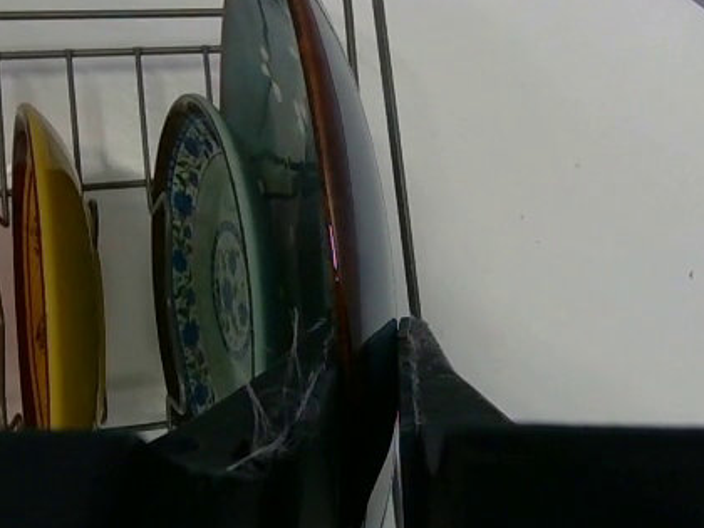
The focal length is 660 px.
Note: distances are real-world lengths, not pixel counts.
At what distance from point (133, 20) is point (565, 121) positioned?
0.763 feet

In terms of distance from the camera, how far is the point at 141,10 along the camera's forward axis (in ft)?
1.070

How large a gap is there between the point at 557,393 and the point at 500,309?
2.18 inches

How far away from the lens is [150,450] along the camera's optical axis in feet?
0.136

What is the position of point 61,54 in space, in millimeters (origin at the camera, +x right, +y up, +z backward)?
(-139, 100, -323)

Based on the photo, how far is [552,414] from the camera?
0.348 m

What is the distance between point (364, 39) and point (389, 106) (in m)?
0.038

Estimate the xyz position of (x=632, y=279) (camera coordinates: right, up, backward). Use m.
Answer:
(0.158, -0.009, -0.359)

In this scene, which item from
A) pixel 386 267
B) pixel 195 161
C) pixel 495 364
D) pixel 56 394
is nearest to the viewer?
pixel 386 267

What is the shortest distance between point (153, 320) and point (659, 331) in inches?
10.65

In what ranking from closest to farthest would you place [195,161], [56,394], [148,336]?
[56,394]
[195,161]
[148,336]

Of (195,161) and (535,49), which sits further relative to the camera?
(535,49)

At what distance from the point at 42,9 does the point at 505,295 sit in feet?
0.889

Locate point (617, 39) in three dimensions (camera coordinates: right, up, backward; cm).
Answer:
(15.4, 13.0, -36.8)

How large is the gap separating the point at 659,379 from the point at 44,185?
1.045ft

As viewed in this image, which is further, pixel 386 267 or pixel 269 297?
pixel 269 297

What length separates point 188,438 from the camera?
79mm

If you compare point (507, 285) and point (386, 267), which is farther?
point (507, 285)

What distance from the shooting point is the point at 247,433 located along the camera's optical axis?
0.082 metres

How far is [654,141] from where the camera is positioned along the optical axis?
0.366 metres

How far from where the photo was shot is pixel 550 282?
1.156 ft

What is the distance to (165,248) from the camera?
0.277 metres

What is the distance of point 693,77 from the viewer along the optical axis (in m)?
0.373
